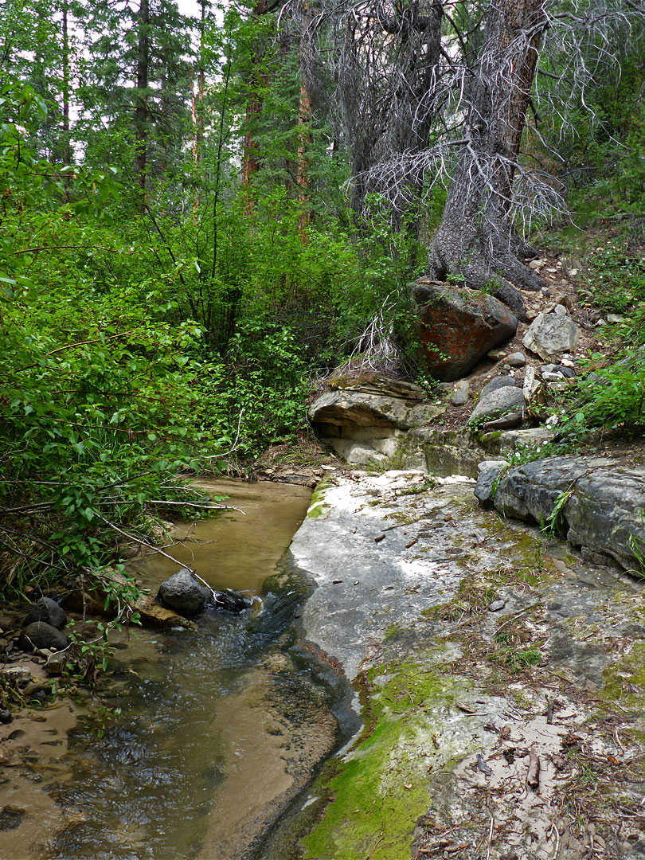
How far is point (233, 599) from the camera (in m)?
3.730
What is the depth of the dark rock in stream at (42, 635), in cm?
286.9
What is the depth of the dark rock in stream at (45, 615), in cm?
308.4
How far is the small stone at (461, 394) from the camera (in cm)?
668.8
